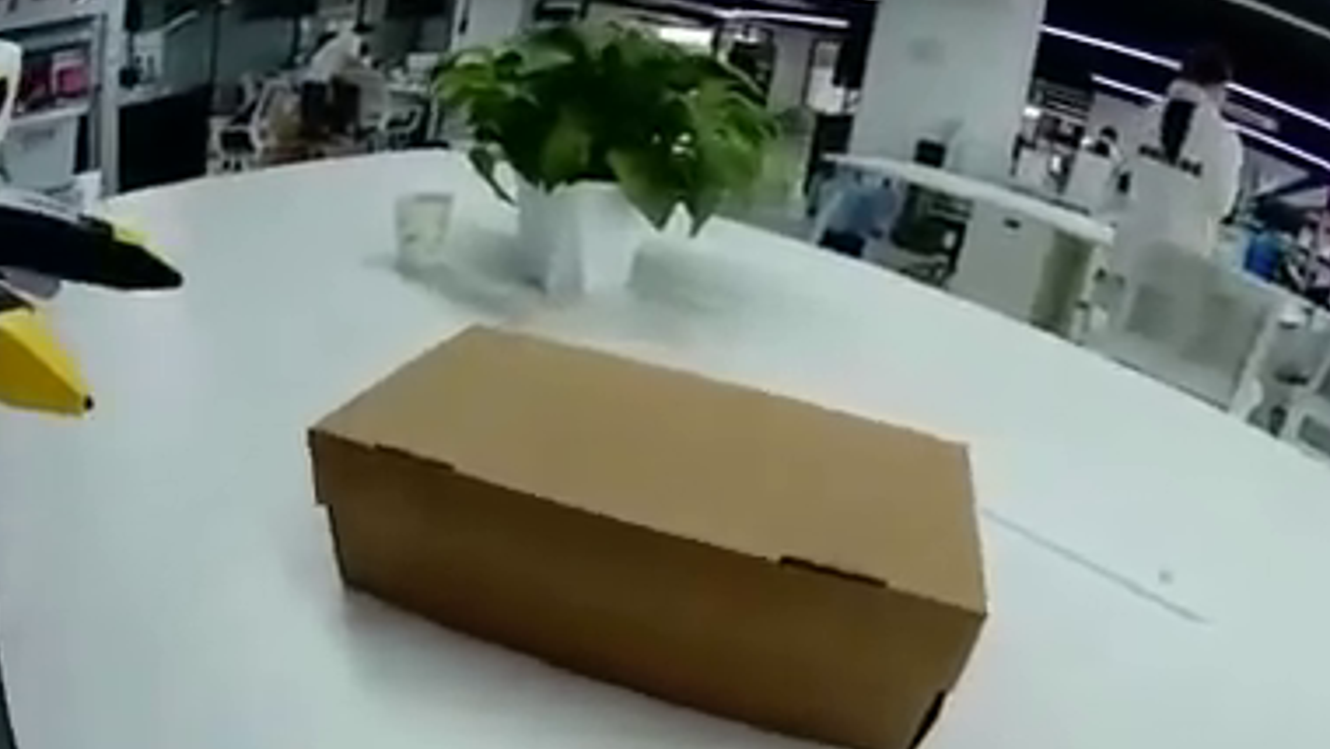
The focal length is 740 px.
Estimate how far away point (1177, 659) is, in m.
0.393
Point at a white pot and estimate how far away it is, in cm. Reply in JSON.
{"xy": [582, 232], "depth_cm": 75.7}
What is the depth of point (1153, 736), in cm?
33.2
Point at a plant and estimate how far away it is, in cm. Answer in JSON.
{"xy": [582, 103], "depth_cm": 65.9}
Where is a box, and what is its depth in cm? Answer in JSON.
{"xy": [715, 547], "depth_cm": 26.8}
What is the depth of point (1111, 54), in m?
5.150
